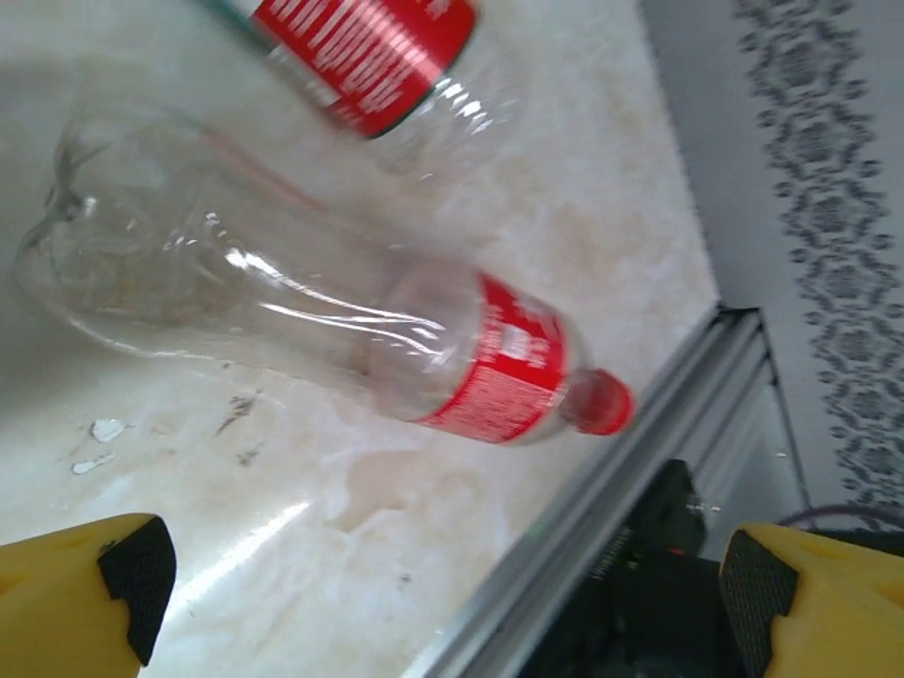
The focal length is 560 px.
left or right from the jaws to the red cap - right
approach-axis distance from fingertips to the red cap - 157 mm
